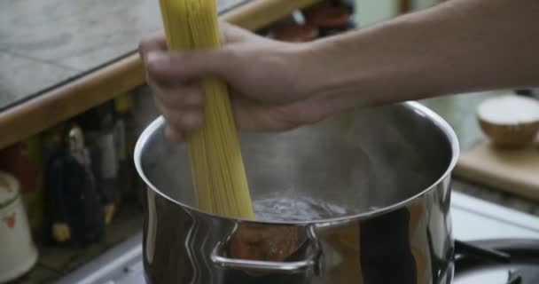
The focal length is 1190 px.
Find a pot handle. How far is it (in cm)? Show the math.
Location: (273, 264)
Opposite edges: (212, 261), (320, 258)
Size in the image = sqrt((320 - 212)^2 + (261 - 258)^2) = 108 px
Actual size ≈ 7.5 cm
Depth = focal length * actual size / size in the image = 1190 * 7.5 / 108 = 82.6 cm
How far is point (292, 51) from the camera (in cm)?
90.0
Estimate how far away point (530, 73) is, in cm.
89.8
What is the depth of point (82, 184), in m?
1.23
